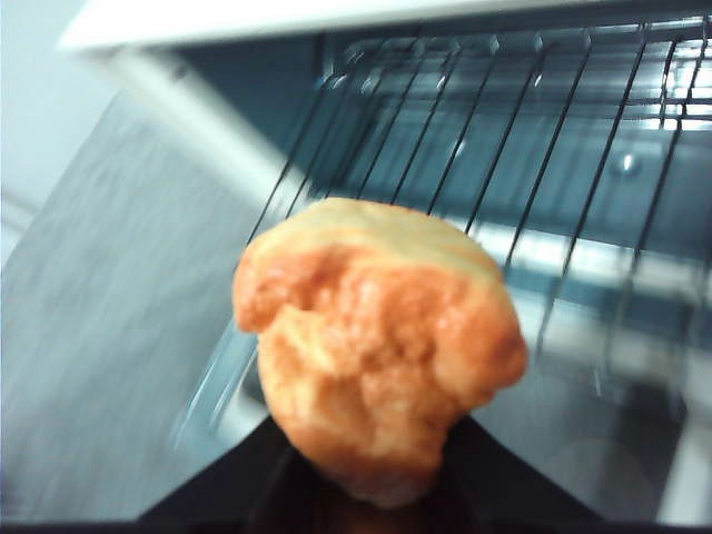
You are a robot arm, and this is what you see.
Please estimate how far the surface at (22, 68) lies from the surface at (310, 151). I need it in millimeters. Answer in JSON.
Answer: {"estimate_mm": 1157}
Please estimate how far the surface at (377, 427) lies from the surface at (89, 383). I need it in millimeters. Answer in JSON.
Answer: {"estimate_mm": 459}
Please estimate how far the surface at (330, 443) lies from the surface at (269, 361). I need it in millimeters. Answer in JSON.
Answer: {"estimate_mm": 16}
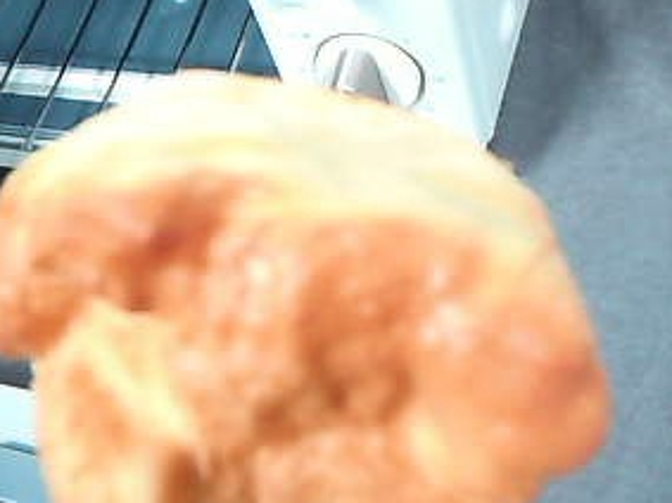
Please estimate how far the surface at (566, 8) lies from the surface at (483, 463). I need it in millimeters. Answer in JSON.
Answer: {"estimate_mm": 392}
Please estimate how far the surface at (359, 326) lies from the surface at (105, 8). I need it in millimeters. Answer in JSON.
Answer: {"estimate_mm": 425}
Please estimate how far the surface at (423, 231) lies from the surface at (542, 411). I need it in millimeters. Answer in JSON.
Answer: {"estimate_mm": 15}
